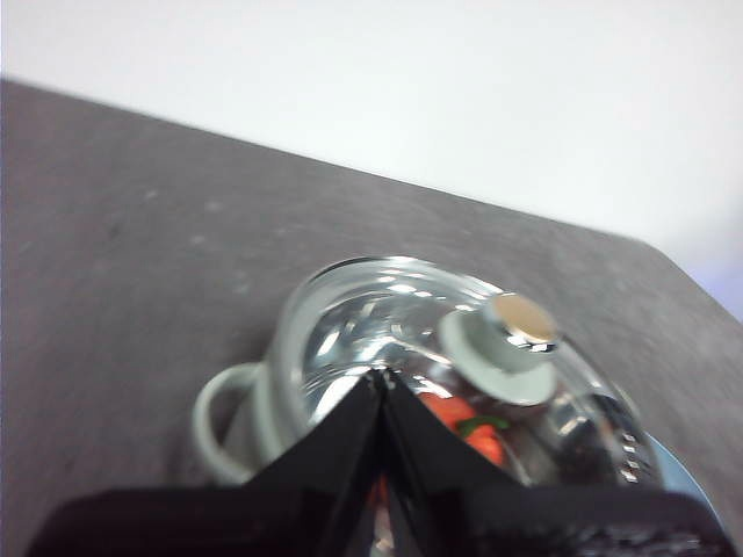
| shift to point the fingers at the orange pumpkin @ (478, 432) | Right by 0.060 m / down by 0.129 m |
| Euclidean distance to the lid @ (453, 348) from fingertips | 0.156 m |
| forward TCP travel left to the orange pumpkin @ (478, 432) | 0.154 m |
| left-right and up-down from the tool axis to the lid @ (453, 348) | Right by 0.039 m / down by 0.063 m |
